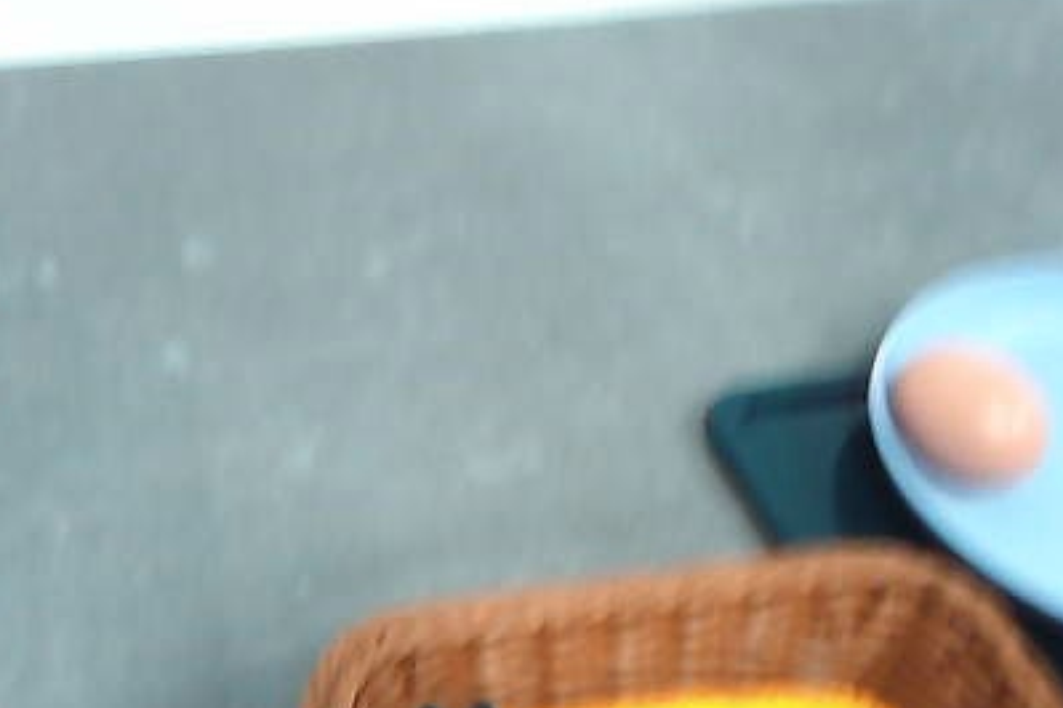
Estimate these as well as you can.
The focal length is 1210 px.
Q1. Ignore everything else; how wide is the pinkish-brown egg located at column 965, row 405? A rough figure will do. Spell it out.
A1. Six centimetres.

Q2. Can you tell how far the pinkish-brown egg located at column 965, row 405 is from the camera? A rough figure will do. Spell it out.
A2. Forty-five centimetres.

